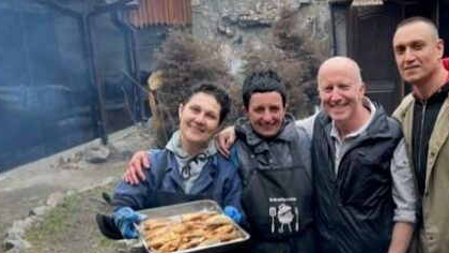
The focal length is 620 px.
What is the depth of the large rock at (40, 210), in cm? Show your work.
Endpoints: (29, 213), (51, 208)
True size: about 31.6 cm
Size in pixels = sqrt((51 - 29)^2 + (213 - 208)^2) = 23 px
Distance from the camera = focal length * true size / size in pixels = 620 * 31.6 / 23 = 851.8 cm
